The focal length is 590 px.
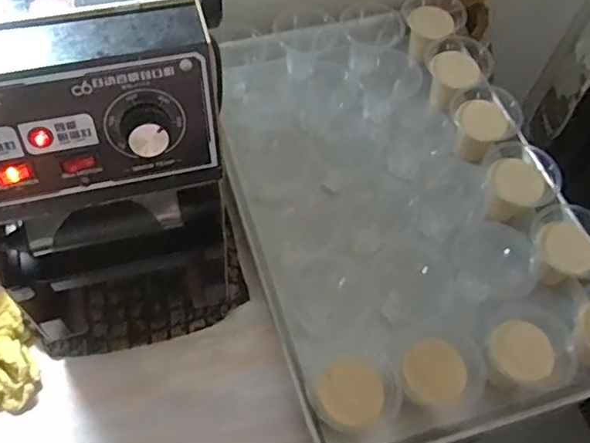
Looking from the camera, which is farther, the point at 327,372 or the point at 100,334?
the point at 100,334

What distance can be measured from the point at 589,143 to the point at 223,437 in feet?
4.639

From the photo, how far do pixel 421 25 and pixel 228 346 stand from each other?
1.798 feet

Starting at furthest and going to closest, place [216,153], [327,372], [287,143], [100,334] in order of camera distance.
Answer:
[287,143], [100,334], [327,372], [216,153]

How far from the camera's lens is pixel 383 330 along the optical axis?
71.6 centimetres

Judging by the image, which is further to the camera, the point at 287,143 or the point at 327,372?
the point at 287,143

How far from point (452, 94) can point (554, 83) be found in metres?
0.628

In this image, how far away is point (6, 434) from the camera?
24.44 inches

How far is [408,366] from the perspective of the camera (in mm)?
617

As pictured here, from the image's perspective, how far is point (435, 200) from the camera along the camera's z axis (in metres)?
0.795

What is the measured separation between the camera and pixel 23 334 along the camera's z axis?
2.137 ft

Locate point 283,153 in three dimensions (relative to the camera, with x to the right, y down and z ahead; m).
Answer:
(-0.015, -0.087, 0.758)

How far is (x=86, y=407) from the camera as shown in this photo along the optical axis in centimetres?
64.6

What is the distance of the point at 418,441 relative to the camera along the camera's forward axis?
619 mm

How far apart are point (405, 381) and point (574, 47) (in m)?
0.954

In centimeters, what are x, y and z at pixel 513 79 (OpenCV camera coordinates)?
(50.9, -33.5, 140.5)

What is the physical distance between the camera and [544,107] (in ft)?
4.530

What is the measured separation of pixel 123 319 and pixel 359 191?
325 mm

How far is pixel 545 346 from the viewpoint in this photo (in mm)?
647

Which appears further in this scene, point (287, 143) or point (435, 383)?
point (287, 143)

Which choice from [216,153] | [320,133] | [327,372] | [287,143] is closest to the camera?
[216,153]

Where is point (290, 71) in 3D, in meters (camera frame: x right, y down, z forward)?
(-0.007, -0.231, 0.903)

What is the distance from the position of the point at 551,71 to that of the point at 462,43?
21.16 inches
